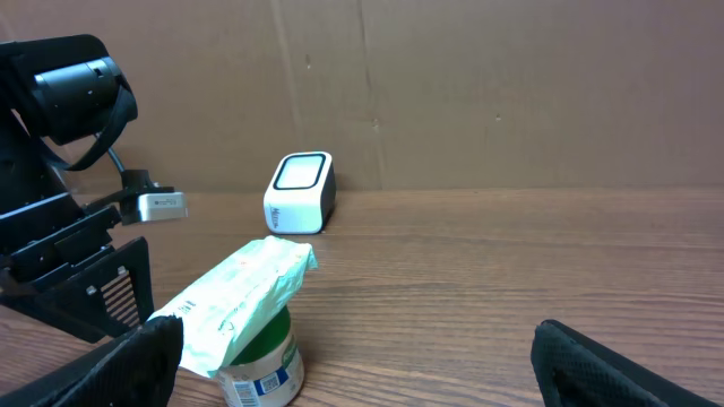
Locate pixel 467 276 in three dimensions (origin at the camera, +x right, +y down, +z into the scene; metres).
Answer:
(0.120, 0.082, 0.404)

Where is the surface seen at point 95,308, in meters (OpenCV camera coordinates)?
(-0.171, 0.069, 0.236)

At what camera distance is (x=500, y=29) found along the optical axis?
0.500m

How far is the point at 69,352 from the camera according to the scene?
1.243ft

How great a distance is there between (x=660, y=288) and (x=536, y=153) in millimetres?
261

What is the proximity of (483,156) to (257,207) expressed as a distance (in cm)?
39.5

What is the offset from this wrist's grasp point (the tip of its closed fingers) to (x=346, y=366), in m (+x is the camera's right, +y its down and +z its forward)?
(-0.010, 0.108, 0.221)

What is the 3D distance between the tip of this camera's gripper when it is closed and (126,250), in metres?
0.223

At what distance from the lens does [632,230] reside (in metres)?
0.440

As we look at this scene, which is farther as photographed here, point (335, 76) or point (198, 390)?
point (335, 76)

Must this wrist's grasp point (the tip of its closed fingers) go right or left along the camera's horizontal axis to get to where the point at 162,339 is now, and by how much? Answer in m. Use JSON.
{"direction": "left", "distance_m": 0.047}

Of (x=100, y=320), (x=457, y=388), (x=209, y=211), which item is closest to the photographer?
(x=100, y=320)

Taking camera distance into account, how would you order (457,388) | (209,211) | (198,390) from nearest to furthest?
(457,388) → (198,390) → (209,211)

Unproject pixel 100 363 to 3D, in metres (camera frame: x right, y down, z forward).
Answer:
(-0.048, 0.030, 0.068)

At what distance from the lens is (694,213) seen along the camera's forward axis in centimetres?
45.5

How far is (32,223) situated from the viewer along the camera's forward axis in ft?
0.764

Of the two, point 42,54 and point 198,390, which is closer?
point 42,54

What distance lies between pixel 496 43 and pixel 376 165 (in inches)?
10.28

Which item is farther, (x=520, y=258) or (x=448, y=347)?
(x=520, y=258)

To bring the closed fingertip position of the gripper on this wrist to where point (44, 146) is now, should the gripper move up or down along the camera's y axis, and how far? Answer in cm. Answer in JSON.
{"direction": "up", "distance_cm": 7.4}

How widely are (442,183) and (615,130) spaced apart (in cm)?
25.5

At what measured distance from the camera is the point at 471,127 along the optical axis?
56.7 cm

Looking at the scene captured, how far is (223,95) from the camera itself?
2.187 feet

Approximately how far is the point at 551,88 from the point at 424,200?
241mm

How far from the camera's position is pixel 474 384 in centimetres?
28.3

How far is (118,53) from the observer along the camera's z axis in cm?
69.2

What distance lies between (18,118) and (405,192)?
49.5 centimetres
